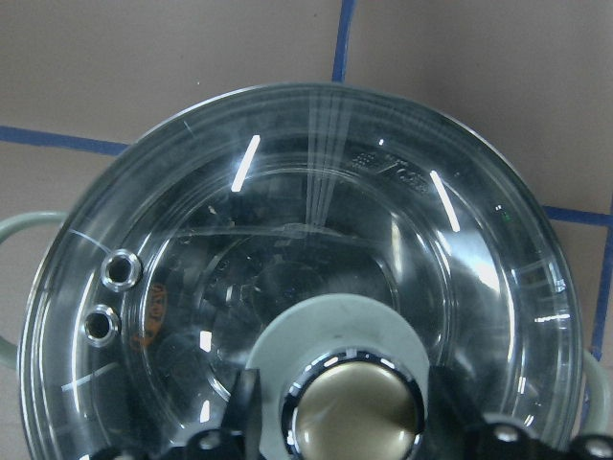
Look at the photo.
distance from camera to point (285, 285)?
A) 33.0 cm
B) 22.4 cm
B
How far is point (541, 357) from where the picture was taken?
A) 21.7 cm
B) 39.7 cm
A
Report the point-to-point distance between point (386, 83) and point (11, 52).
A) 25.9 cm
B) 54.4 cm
A
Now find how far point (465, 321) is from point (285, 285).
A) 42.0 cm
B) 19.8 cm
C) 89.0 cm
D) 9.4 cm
D
